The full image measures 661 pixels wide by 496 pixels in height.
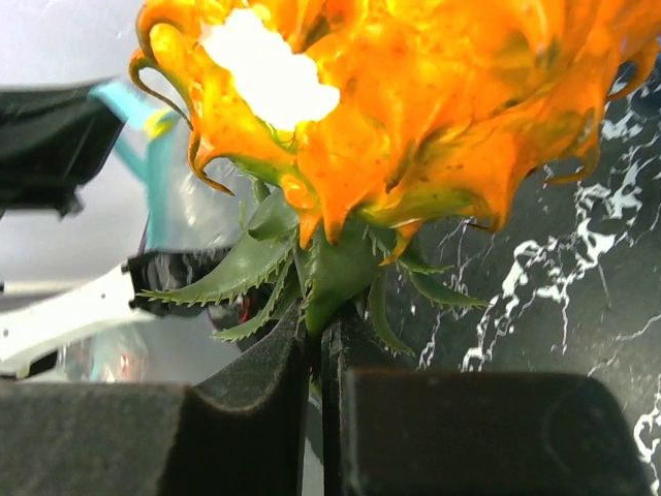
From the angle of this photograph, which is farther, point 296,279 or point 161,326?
point 161,326

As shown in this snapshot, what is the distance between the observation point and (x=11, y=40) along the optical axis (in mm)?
576

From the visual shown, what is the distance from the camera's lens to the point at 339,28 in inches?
3.31

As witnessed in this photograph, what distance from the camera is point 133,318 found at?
53.9 centimetres

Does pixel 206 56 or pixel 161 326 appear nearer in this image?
pixel 206 56

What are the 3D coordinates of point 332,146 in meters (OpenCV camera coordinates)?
(0.000, -0.021, 0.091)

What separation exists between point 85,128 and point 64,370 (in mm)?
934

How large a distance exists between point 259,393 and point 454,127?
0.196 ft

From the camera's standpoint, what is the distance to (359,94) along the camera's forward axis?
86 mm

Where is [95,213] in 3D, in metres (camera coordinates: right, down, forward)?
(-0.406, -0.060, 0.785)

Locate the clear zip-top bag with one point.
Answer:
(201, 212)

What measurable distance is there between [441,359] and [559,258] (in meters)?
0.14

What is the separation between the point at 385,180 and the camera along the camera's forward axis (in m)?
0.09

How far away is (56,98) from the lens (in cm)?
28.0

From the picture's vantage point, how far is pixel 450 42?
8.1 centimetres

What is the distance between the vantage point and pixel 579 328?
1.078ft

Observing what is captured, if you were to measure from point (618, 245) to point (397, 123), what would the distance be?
29.8cm

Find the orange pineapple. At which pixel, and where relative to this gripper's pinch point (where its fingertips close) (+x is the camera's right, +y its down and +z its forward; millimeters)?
[423,114], offset (21, -44, -65)

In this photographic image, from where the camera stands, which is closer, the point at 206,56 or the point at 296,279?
the point at 206,56
